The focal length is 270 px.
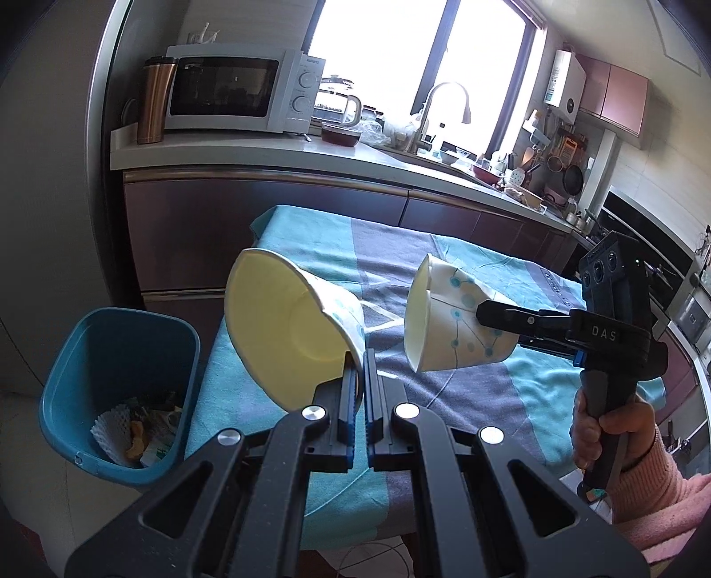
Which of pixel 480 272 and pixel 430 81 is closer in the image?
pixel 480 272

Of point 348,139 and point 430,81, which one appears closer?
point 348,139

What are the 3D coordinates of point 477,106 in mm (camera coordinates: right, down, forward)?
(769, -1165, 1343)

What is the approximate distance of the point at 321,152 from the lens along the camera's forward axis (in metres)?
0.573

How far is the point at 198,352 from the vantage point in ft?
0.809

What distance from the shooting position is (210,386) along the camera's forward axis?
0.175 metres

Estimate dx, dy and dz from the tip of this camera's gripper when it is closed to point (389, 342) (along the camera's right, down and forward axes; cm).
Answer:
(3.2, 1.9, 13.5)

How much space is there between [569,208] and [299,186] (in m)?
2.055

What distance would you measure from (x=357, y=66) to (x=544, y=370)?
1.375m

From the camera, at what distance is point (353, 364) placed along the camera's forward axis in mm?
112

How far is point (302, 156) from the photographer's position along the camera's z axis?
54.7cm

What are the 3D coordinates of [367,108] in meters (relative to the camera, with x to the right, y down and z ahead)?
(0.045, -0.820, 1.055)

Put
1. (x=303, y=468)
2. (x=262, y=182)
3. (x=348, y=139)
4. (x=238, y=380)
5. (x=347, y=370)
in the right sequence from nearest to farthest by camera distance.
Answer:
1. (x=303, y=468)
2. (x=347, y=370)
3. (x=238, y=380)
4. (x=262, y=182)
5. (x=348, y=139)

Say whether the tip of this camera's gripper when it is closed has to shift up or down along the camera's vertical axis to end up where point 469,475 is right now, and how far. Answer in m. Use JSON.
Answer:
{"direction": "down", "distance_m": 0.020}

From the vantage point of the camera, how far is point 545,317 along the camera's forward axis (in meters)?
0.150

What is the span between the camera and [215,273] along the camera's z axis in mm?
631

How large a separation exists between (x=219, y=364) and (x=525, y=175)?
6.590 feet

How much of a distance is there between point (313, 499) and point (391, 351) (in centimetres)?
15.6

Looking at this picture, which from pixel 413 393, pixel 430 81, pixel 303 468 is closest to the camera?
pixel 303 468

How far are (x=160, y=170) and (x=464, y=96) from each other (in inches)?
45.01

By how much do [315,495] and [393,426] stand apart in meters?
0.114

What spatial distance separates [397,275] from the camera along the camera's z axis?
0.376m

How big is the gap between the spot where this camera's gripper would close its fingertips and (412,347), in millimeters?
69

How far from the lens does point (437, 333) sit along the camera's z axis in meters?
0.171

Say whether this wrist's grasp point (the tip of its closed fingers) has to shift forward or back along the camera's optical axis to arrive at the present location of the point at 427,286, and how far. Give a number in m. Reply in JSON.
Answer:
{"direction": "forward", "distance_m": 0.057}

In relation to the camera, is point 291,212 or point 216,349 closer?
point 216,349

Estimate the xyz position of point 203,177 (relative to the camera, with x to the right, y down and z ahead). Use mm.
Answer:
(-326, -235, 477)
